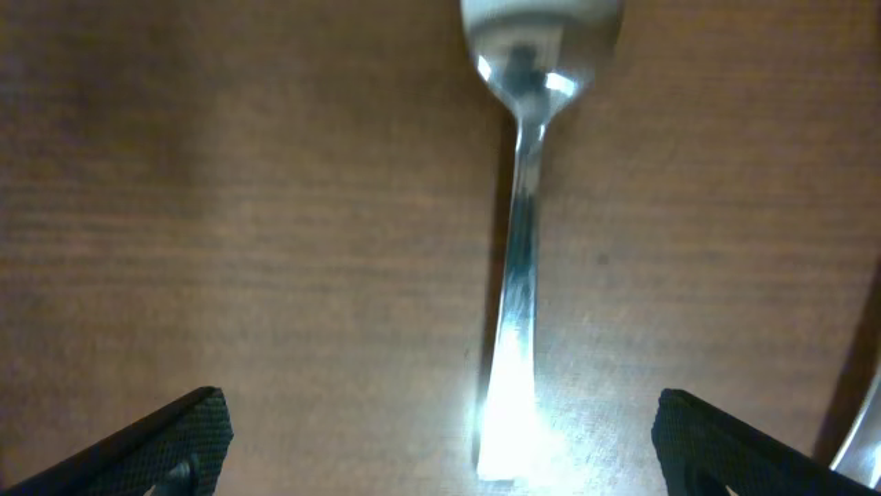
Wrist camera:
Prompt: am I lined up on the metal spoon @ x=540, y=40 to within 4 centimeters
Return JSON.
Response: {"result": false}

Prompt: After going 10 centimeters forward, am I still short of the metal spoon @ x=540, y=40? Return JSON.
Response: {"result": false}

